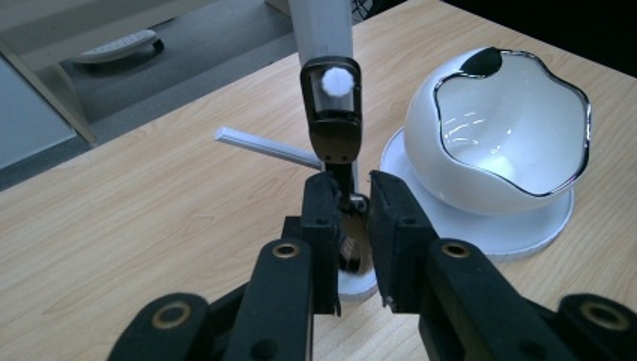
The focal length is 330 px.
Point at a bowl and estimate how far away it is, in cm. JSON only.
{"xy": [498, 122], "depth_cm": 29.5}
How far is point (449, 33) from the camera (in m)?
0.47
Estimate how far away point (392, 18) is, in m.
0.51
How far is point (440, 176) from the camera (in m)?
0.23
